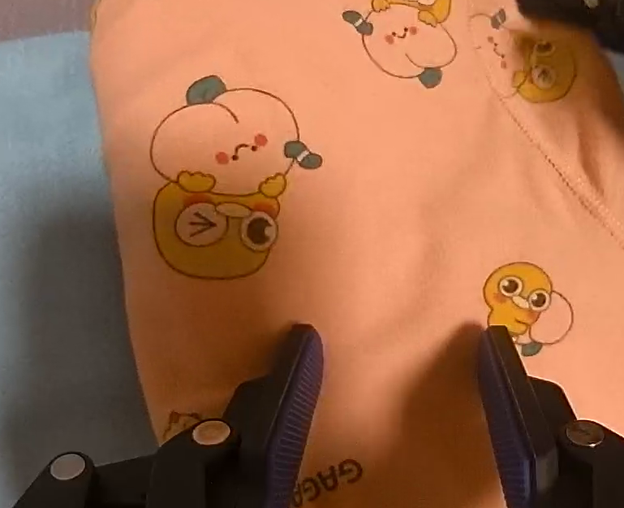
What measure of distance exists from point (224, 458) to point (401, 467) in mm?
52

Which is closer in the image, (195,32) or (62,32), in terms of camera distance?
(195,32)

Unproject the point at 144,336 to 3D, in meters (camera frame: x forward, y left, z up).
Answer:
(0.109, 0.038, -0.019)

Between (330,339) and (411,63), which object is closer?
(330,339)

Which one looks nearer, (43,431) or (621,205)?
(43,431)

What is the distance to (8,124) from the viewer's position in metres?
0.132

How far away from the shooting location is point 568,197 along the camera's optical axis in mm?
146

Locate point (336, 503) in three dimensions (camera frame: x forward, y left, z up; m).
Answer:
(0.106, -0.003, -0.058)

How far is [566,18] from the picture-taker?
138 mm

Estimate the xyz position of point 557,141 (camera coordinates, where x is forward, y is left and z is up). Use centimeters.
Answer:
(14.8, -8.1, 3.7)

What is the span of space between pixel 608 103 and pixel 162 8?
15.0 cm

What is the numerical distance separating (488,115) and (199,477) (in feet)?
0.419

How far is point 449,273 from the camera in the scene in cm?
12.7

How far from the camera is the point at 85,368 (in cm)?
12.3

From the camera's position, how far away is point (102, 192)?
0.448 feet

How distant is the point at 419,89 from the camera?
0.446 feet

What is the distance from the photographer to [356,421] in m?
0.112

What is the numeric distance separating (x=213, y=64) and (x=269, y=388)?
0.077 meters

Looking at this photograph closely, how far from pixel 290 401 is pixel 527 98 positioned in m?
0.123

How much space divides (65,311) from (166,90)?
6.5 centimetres

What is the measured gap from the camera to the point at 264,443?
79 millimetres
